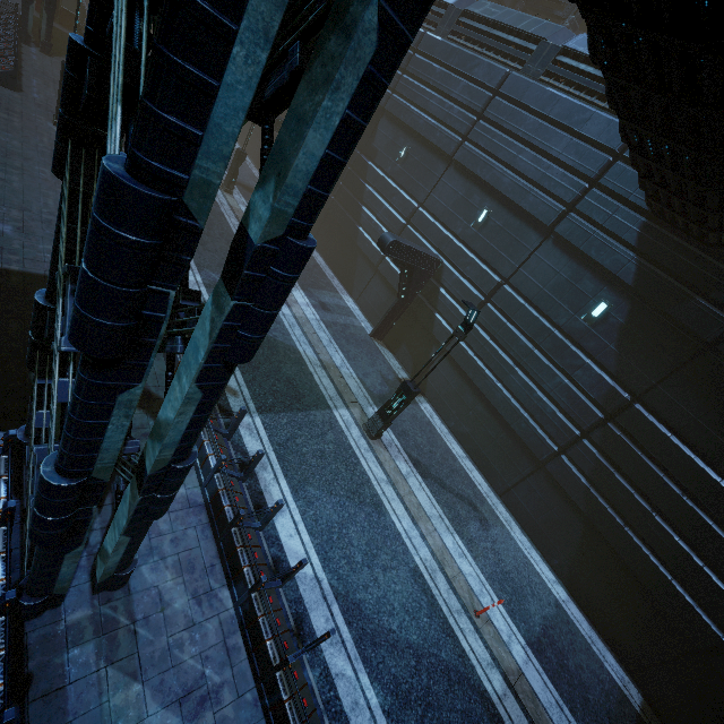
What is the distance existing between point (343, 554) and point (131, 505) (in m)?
5.68

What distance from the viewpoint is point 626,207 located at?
1159cm

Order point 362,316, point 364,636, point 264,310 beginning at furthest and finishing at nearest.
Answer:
point 362,316
point 364,636
point 264,310

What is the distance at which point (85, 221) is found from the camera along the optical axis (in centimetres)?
423

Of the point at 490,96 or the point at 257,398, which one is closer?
the point at 257,398

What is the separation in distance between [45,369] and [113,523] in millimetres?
2378

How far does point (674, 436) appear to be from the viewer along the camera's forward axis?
10.7 metres

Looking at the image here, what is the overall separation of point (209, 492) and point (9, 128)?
16536mm

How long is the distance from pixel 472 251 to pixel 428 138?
20.1ft

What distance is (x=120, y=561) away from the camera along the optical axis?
5316mm

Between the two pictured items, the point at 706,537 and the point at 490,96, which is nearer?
the point at 706,537

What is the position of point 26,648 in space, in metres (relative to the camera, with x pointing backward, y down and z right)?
(-5.00, 3.96, -4.63)

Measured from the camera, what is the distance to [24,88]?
16594 mm

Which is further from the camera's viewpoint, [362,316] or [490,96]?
[362,316]

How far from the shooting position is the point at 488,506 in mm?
13391

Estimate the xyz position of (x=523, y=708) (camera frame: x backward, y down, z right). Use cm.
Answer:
(-846, 810, 377)

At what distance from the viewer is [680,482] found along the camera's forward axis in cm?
1039

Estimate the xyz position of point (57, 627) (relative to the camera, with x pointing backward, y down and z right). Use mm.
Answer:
(-5297, 3882, -4461)

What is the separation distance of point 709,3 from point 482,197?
12.3 meters

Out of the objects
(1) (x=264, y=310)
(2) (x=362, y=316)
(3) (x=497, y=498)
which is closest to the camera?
(1) (x=264, y=310)

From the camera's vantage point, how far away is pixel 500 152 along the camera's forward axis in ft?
47.6

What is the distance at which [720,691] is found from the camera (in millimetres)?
9797

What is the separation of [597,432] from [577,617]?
6014mm
